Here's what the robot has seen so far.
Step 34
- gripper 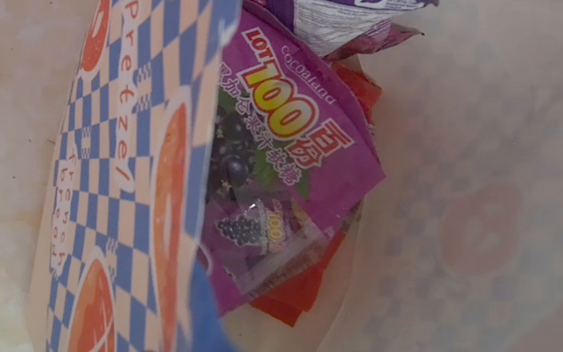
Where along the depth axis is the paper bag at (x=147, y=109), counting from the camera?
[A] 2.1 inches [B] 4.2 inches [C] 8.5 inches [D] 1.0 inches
B

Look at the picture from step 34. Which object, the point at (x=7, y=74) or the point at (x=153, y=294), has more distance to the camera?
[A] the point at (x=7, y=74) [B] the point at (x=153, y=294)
A

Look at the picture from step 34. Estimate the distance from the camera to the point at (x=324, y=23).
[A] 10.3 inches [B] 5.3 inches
A

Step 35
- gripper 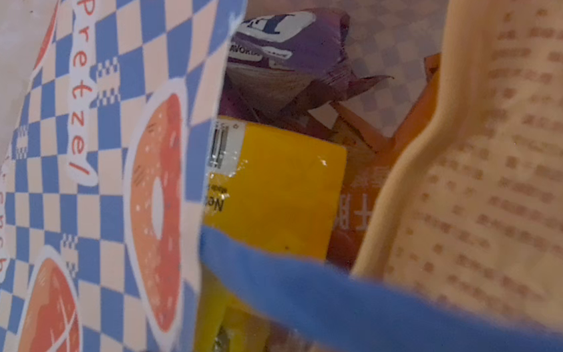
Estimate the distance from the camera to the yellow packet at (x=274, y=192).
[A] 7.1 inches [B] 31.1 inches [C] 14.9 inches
A

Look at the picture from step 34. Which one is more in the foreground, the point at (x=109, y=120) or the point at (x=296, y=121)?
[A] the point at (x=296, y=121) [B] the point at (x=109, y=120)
B

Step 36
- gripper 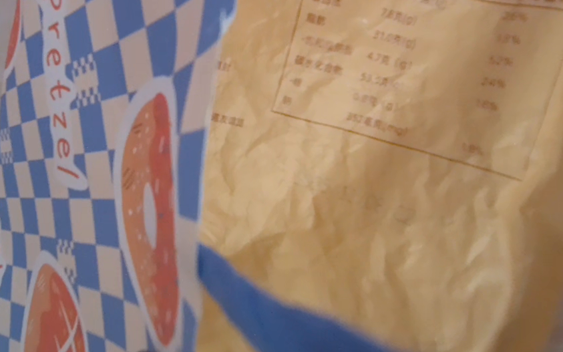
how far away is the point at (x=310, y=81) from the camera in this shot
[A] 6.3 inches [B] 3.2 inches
A

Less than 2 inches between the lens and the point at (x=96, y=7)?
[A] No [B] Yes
A

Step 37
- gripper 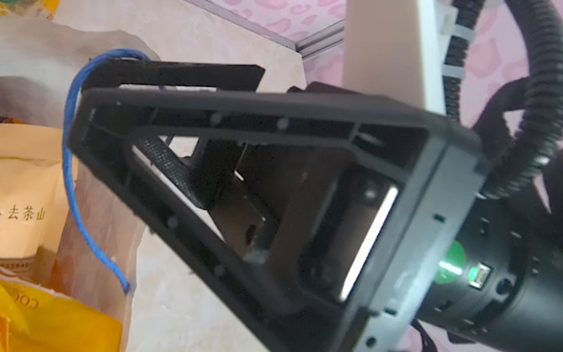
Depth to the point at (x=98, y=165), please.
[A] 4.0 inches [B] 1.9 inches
A

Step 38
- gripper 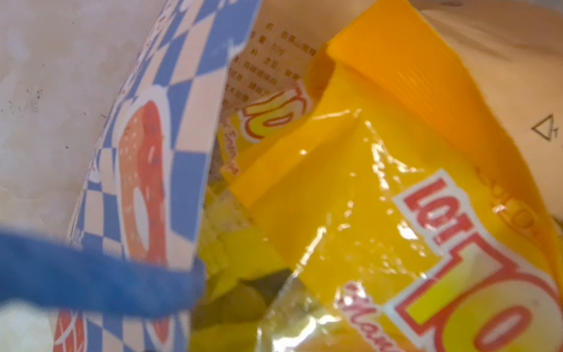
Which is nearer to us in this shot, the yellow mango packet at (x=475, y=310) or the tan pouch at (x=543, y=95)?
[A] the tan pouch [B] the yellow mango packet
B

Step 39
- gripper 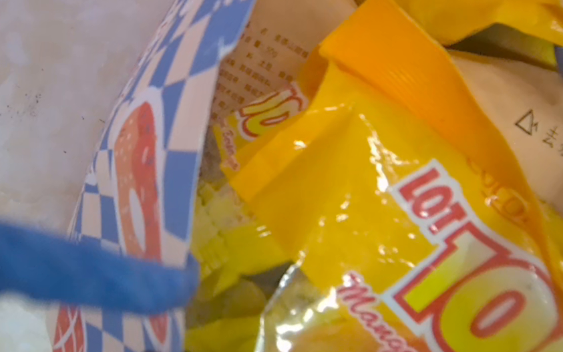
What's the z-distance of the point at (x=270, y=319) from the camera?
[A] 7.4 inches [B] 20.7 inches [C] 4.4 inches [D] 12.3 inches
C

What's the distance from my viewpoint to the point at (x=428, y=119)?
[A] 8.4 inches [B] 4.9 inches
B

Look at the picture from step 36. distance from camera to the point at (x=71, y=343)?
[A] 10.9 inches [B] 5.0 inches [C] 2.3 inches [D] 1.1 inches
B

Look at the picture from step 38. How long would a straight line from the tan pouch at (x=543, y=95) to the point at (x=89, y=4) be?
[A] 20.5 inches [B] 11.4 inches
B

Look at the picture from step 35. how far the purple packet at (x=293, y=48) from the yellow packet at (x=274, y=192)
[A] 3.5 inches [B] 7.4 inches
A

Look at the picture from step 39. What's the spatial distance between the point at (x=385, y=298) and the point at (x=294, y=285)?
0.8 inches.

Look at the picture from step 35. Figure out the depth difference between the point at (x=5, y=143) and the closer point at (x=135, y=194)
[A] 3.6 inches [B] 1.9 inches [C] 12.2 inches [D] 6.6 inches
D

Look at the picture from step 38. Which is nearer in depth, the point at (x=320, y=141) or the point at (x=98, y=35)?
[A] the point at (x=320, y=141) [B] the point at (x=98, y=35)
A

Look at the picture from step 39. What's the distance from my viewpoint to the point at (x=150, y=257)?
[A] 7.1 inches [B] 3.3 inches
B

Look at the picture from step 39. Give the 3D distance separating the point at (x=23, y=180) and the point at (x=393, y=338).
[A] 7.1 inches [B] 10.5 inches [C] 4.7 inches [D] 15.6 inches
B

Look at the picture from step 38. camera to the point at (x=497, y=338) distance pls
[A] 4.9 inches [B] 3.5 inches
A

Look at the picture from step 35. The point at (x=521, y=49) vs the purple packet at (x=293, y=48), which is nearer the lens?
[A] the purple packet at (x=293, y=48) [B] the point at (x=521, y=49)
B

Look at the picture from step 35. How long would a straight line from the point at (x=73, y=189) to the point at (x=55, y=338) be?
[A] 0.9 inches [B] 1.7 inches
B

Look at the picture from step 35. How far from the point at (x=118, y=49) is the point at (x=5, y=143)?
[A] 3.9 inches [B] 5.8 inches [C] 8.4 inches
C

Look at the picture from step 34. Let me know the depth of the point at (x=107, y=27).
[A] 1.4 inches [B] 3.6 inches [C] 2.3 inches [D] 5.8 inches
D

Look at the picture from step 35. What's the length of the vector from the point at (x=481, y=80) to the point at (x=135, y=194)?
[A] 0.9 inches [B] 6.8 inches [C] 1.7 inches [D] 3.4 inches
D

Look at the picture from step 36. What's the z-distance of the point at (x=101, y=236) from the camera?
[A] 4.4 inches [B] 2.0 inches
A

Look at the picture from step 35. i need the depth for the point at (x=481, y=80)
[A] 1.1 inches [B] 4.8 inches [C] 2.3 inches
B

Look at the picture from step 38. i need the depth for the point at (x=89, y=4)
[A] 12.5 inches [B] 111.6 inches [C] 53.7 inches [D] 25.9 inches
A

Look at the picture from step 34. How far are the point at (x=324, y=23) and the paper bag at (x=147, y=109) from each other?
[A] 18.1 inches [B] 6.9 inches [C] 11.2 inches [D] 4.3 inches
B

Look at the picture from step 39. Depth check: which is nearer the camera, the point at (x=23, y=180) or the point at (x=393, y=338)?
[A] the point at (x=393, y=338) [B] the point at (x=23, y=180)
A

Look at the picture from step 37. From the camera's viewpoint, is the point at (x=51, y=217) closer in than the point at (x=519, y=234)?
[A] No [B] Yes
A

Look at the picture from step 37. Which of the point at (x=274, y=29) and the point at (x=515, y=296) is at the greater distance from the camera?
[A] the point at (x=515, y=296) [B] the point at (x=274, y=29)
B

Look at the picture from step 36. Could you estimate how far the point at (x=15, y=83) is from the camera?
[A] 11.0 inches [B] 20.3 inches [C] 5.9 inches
C

